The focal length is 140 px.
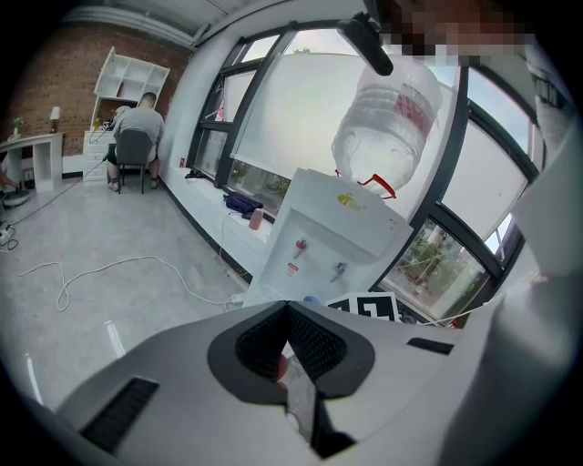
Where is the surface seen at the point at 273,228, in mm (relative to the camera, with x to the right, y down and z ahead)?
(-45, -10, 374)

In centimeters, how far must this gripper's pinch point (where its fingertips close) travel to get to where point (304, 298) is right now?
31.6

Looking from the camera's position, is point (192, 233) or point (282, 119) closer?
point (282, 119)

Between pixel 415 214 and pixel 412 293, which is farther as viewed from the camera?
pixel 412 293

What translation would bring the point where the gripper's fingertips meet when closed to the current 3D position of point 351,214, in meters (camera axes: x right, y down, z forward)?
(0.121, -0.092, 0.165)

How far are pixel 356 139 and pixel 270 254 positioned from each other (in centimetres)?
37.9

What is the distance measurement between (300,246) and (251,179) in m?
1.203

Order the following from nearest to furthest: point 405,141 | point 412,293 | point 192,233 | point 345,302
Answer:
point 345,302
point 405,141
point 412,293
point 192,233

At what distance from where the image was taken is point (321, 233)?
13.75 inches

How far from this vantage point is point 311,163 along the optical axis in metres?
0.959

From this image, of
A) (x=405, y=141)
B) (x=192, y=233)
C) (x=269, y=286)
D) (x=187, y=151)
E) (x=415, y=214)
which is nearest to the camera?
(x=405, y=141)

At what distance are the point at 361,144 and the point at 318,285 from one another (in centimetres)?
39.0

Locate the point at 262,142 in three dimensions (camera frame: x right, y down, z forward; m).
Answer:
(-0.251, -0.833, 1.120)

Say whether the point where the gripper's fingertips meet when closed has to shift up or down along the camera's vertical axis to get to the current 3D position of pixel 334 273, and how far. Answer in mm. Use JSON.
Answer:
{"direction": "down", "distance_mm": 42}

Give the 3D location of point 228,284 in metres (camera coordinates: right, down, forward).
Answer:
(-0.445, 0.373, 0.905)

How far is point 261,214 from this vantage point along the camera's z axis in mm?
928

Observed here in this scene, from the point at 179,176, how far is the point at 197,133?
0.788 metres

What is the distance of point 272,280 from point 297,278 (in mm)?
91

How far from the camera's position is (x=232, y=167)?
137.0 cm

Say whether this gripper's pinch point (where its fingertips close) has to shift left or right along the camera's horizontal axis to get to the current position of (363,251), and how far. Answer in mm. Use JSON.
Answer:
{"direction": "right", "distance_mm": 164}

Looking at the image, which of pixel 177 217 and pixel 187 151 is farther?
pixel 187 151

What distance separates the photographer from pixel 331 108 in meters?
0.794

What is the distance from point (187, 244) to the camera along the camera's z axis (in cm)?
103.1

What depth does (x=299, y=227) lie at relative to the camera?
36.1 centimetres

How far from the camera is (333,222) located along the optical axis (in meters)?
0.295

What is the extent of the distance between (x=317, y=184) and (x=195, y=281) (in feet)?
3.167

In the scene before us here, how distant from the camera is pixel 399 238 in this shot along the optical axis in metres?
0.244
